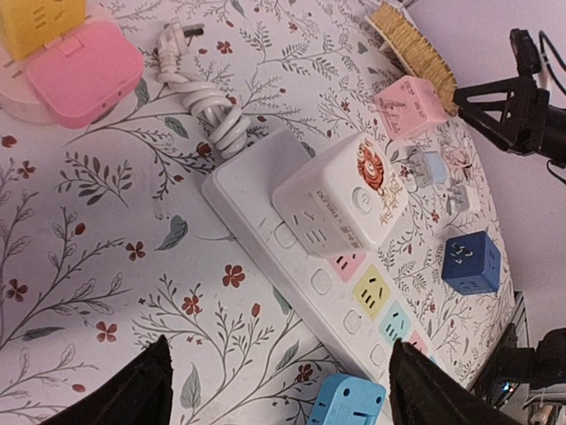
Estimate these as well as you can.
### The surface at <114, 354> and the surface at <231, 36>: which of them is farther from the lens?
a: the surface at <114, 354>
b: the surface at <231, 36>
b

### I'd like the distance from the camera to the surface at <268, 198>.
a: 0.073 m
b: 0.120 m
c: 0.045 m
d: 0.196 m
d

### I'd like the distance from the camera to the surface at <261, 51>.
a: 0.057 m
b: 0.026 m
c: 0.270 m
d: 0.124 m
c

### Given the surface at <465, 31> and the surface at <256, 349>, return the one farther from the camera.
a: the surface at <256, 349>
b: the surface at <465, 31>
b

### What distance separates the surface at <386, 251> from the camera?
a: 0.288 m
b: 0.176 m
a

